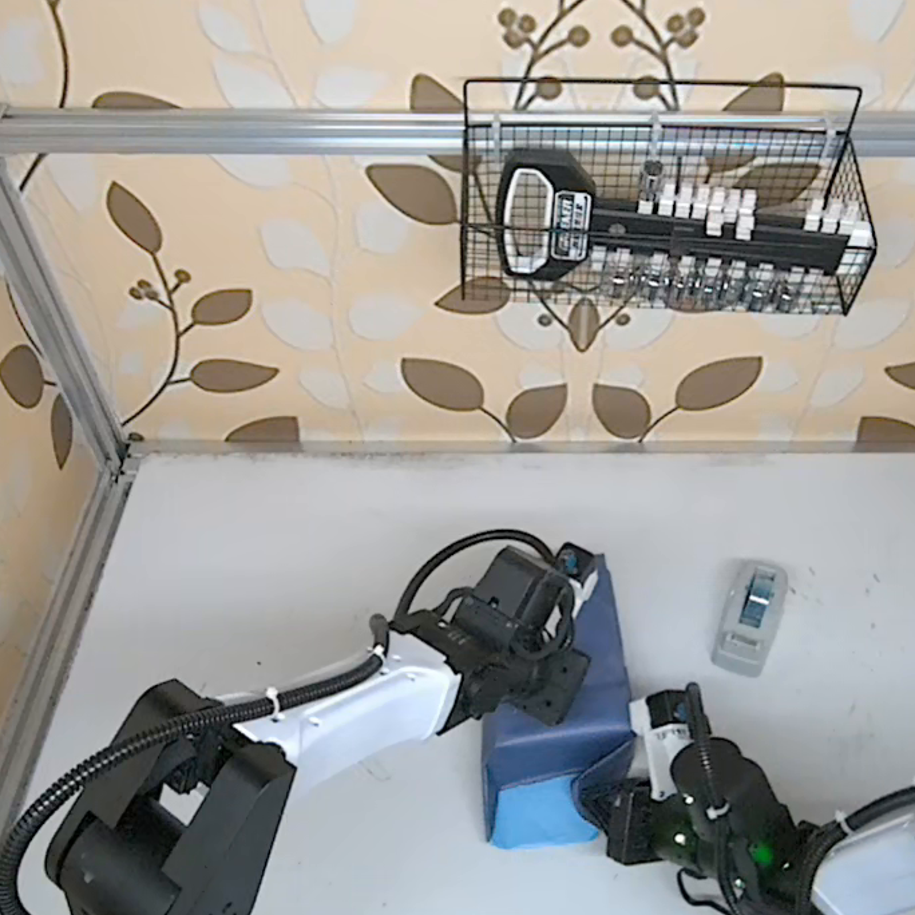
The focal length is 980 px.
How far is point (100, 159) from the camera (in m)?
0.970
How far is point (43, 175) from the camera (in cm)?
99.0
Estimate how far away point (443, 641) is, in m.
0.679
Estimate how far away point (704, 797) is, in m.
0.728
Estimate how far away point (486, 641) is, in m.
0.730
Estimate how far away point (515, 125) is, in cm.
91.2
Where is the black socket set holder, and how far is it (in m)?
(678, 238), 0.846 m
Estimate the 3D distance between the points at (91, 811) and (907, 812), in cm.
46.1
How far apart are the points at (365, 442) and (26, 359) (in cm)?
39.6
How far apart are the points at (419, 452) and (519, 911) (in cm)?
56.6
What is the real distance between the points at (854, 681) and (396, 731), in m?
0.582
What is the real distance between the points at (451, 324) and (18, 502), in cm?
51.2
